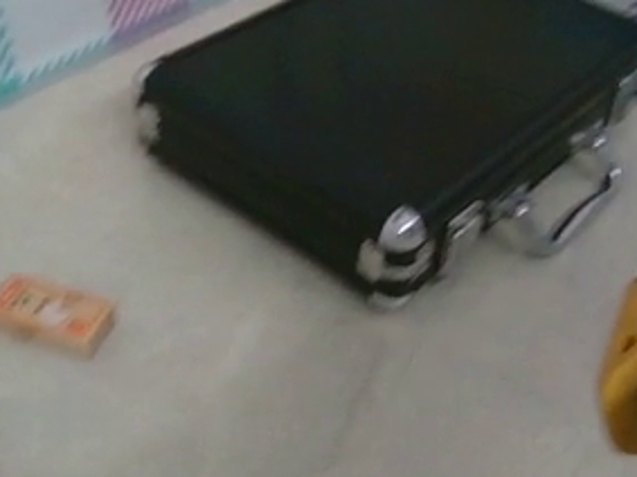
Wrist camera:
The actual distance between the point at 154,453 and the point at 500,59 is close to 32.3 cm.
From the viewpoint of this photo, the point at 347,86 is 52.2 cm away.
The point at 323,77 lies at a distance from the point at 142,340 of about 18.9 cm.
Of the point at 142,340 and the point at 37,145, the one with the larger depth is the point at 37,145.
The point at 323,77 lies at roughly 52.7 cm from the camera.
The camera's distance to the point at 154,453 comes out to 40.3 cm.
